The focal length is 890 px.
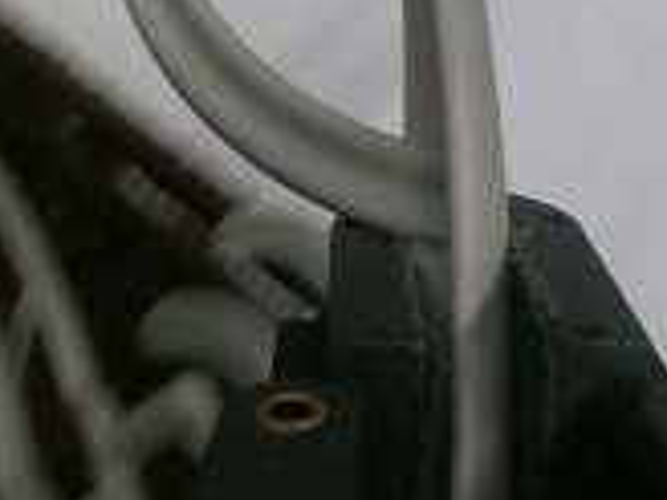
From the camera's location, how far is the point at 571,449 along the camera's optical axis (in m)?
0.077

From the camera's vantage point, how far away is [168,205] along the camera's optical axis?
0.263 m

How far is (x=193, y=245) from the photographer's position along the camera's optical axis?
10.54 inches

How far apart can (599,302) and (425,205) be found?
0.075ft

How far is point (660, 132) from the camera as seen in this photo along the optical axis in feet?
1.235

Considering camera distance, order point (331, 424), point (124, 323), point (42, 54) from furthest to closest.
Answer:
1. point (124, 323)
2. point (42, 54)
3. point (331, 424)

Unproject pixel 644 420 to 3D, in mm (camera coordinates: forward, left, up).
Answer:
(70, -25, -14)

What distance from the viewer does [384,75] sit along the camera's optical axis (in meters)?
0.388

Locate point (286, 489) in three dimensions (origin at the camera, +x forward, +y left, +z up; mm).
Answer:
(64, 3, -17)

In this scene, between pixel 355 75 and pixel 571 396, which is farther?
pixel 355 75

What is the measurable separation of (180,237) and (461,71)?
7.30 inches

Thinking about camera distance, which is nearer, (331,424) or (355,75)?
(331,424)

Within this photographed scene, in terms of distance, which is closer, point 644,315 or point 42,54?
point 42,54

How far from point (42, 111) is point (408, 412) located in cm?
22.1

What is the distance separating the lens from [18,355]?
314 millimetres

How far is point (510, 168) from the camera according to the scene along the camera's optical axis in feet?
1.203

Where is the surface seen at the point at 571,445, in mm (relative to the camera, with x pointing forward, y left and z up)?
(77, -21, -17)

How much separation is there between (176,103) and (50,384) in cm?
13.4

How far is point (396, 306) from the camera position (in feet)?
0.281

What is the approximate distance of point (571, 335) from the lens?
78mm

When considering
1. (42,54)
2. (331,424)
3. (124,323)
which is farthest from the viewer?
(124,323)

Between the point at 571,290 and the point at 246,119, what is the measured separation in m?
0.046
